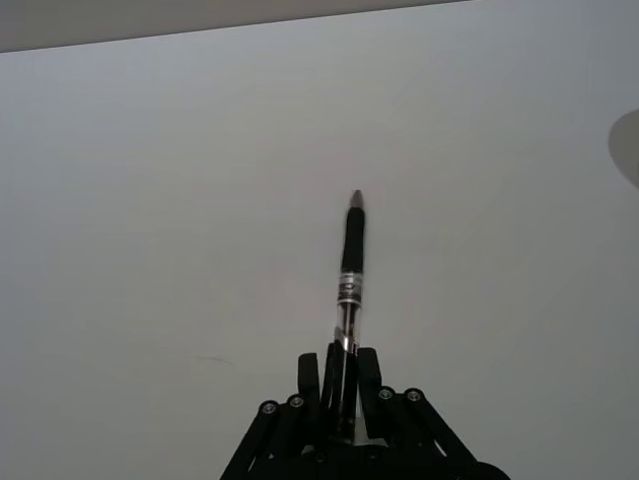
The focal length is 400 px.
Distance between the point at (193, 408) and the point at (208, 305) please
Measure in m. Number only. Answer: 0.043
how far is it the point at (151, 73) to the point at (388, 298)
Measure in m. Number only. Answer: 0.223
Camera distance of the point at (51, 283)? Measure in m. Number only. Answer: 0.189
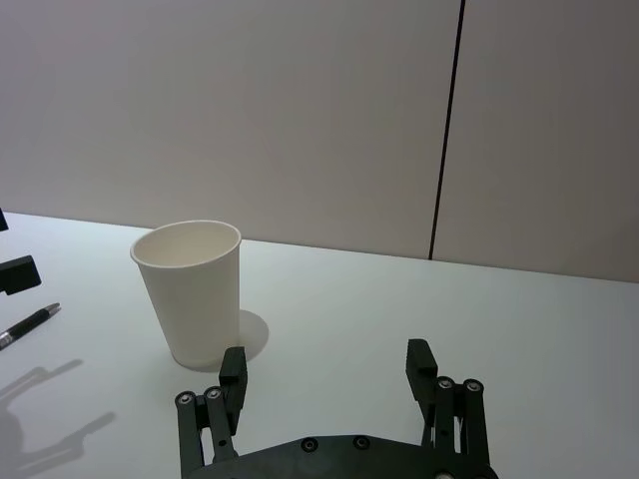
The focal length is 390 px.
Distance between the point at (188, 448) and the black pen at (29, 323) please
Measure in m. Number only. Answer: 0.369
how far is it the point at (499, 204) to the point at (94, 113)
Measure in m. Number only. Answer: 0.541
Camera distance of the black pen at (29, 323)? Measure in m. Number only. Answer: 0.390
